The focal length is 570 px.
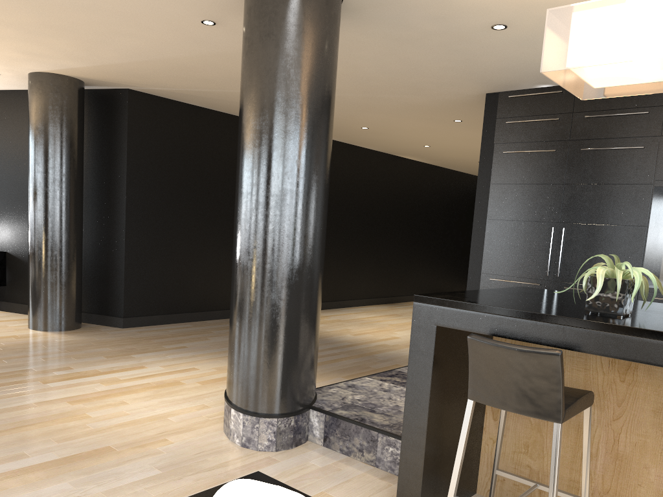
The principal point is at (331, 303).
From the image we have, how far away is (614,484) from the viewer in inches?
101

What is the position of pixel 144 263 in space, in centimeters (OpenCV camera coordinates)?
(-224, -47, 686)

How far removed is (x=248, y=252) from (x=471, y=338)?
61.2 inches

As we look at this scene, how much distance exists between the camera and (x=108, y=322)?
6.79 metres

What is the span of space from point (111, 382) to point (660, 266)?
4883mm

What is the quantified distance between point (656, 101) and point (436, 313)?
3457 millimetres

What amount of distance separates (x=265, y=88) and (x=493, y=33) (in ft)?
5.88

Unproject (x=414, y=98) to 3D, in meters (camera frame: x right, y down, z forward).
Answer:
(0.86, -2.13, 5.94)

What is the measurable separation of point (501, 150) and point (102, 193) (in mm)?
4457

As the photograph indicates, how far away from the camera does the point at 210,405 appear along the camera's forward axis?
13.6ft

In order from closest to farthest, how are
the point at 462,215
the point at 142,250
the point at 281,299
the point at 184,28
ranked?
the point at 281,299, the point at 184,28, the point at 142,250, the point at 462,215

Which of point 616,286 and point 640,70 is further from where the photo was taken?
point 640,70

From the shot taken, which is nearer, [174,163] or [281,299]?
[281,299]

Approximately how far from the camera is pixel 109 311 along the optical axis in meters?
6.80

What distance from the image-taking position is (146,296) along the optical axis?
693 cm

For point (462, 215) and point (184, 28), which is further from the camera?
point (462, 215)

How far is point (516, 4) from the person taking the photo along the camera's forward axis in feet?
11.2

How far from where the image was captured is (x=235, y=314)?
346cm

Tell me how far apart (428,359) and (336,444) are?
3.94 feet

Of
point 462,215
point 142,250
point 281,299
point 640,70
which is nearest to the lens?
point 640,70

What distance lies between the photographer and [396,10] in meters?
3.63

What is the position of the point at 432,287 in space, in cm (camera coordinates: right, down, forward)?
(213, -34, 1201)

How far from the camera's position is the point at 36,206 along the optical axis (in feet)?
20.1
